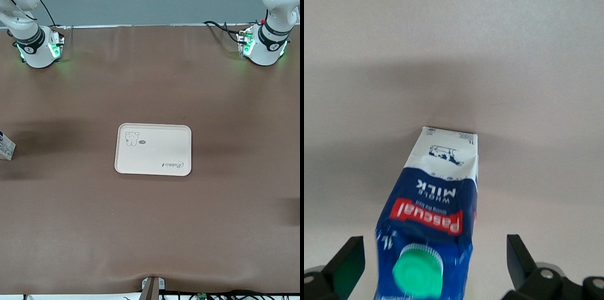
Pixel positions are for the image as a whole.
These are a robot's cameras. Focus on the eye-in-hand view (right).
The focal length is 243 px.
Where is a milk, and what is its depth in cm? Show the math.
Pixel: (437, 206)
Edges: (382, 211), (475, 220)
Size in the image = sqrt((475 - 382)^2 + (220 - 211)^2) = 93 px
Real size ≈ 7.3 cm
Distance = focal length * real size / size in the image = 243 * 7.3 / 93 = 19.1 cm
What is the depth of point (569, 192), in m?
0.359
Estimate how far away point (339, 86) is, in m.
0.311
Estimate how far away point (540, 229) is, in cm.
39.0
